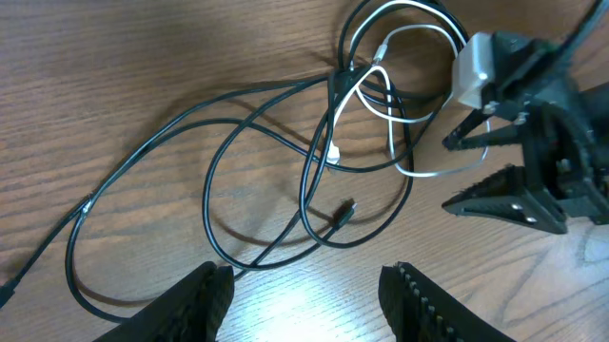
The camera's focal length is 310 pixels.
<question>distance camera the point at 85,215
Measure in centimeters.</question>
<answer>24.0 cm</answer>
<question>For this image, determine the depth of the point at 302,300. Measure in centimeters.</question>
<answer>28.2 cm</answer>
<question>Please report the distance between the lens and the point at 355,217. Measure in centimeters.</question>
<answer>30.0 cm</answer>
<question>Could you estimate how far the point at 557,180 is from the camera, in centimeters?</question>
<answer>18.0 cm</answer>
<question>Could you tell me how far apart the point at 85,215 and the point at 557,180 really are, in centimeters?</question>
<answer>32.8 cm</answer>
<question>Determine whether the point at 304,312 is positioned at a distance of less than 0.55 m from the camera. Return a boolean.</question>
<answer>true</answer>
